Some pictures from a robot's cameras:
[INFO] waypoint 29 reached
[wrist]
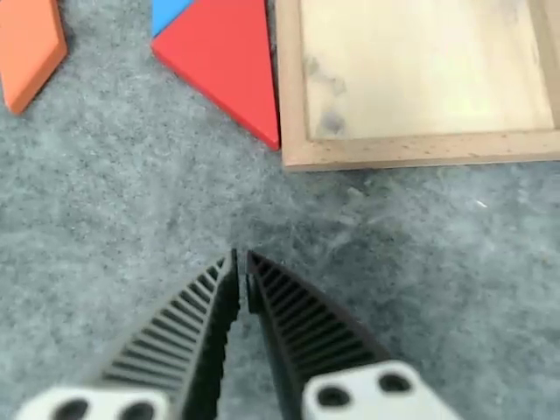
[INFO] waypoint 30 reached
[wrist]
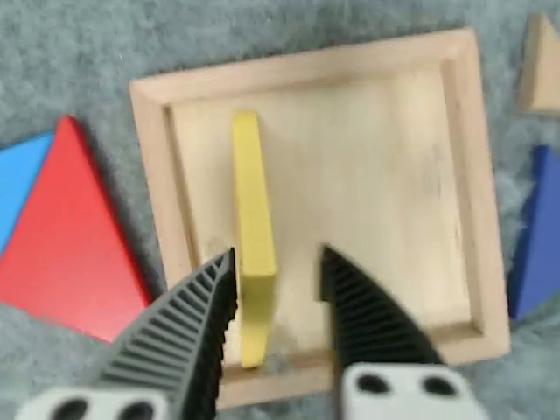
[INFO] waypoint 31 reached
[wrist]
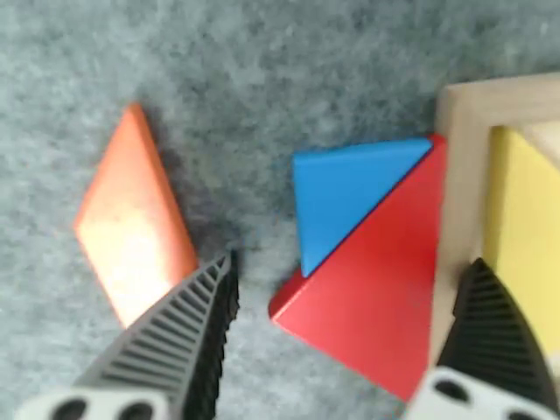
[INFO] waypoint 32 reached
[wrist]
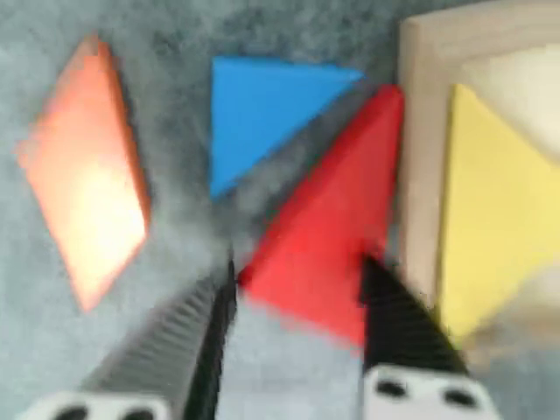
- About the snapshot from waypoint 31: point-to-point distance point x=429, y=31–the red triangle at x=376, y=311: 3.2 in
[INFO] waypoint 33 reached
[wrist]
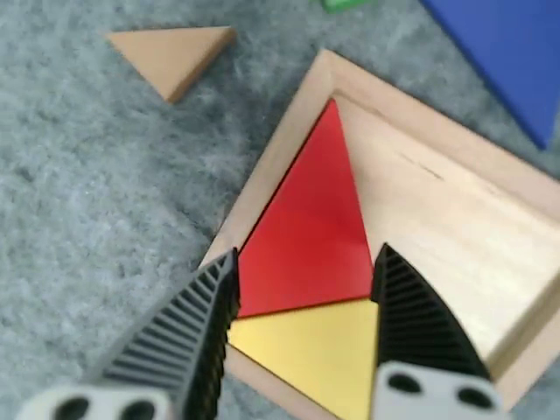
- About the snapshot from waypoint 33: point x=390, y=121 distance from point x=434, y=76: 0.9 in
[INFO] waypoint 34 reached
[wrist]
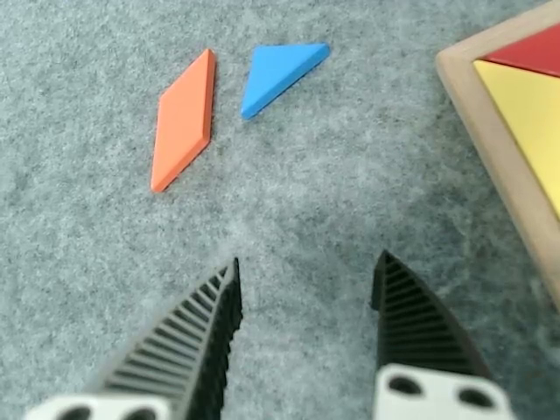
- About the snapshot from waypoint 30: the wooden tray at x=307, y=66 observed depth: 4.4 in
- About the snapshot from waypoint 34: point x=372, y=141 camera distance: 6.8 in
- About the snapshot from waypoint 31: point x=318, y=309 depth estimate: 4.9 in
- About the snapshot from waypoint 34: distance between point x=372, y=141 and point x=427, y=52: 1.8 in
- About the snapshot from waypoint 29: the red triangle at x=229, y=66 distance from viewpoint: 5.8 in
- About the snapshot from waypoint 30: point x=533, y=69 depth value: 4.5 in
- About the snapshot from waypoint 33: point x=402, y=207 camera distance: 5.9 in
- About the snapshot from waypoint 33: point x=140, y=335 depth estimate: 3.5 in
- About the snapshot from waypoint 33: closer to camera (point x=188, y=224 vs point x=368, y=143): Point x=368, y=143
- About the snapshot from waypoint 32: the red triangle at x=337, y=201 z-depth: 4.7 in
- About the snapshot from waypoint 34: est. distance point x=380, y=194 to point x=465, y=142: 1.5 in
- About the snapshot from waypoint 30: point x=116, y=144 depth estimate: 5.0 in
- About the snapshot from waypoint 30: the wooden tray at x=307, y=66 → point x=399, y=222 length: 2.2 in
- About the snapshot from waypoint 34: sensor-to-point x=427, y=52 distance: 6.8 in
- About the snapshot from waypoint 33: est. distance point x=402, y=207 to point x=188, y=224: 3.4 in
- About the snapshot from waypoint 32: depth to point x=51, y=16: 4.2 in
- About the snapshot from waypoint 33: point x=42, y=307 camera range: 7.5 in
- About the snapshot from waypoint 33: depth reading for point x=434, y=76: 5.7 in
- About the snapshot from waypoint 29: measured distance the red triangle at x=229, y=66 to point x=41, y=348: 4.8 in
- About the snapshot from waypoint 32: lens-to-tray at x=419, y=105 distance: 4.4 in
